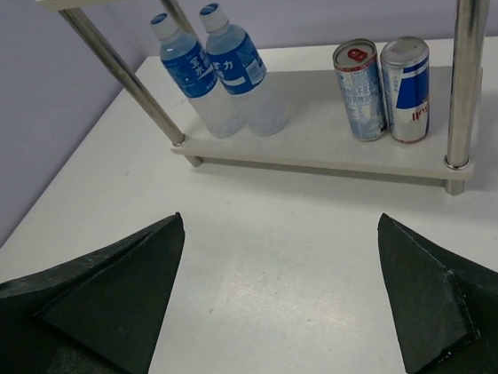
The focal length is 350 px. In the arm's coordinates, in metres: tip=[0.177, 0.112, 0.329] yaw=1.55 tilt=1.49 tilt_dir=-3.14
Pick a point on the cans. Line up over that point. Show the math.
Cans: pixel (407, 92)
Spot straight below the gripper: (378, 350)
Offset right in the picture ≈ 0.087 m
Offset up in the picture ≈ 0.243 m
Picture right, in the arm's axes = (cos(yaw), sin(yaw)) = (cos(1.55), sin(1.55)) = (0.021, 1.000)
Picture up, in the arm's axes = (-sin(yaw), cos(yaw)) = (-1.000, 0.021)
Move = offset right × picture right + offset up × picture up = 0.087 × (0.021, 1.000) + 0.243 × (-1.000, 0.021) = (-0.241, 0.092) m
Goal = tip + move = (0.177, 0.112) + (-0.241, 0.092) = (-0.064, 0.204) m
Length of the move = √((-0.241)² + 0.092²) = 0.258 m
Lined up already (within 0.02 m)? 0.258 ≥ 0.02, so no
